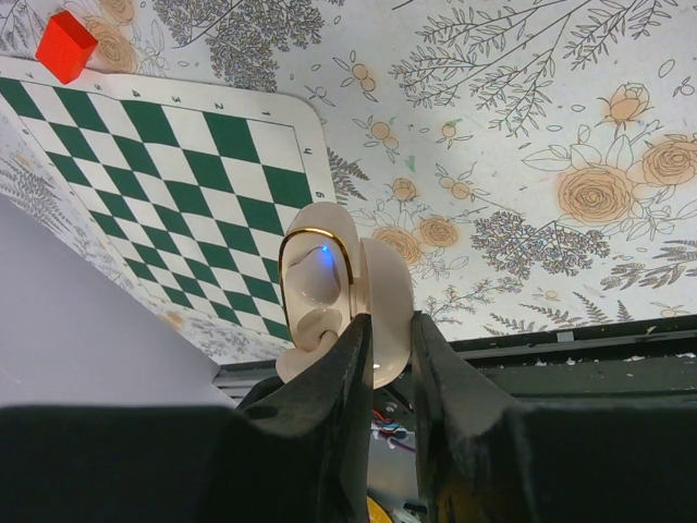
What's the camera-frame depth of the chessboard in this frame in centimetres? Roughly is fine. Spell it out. Thirty-seven centimetres
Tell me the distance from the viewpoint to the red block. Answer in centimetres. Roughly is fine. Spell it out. Thirty-one centimetres
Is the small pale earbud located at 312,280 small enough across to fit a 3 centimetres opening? Yes
